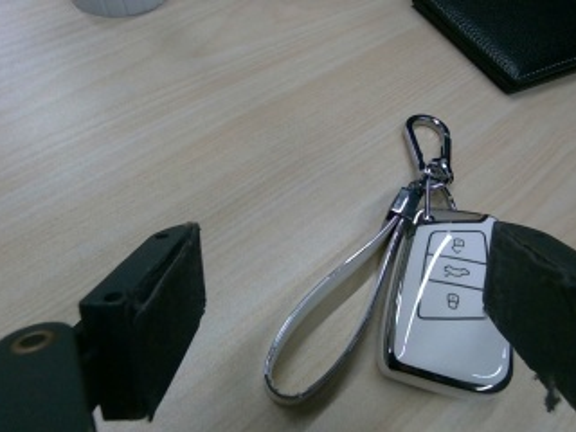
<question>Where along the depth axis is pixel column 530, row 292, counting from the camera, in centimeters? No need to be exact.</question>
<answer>8</answer>
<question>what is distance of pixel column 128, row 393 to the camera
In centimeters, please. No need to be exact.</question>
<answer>7</answer>
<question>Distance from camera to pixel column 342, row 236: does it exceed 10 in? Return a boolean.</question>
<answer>False</answer>
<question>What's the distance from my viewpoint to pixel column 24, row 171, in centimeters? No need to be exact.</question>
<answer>17</answer>
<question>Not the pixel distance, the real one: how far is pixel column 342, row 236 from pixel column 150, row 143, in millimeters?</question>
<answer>95</answer>
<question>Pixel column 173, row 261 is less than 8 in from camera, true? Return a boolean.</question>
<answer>True</answer>
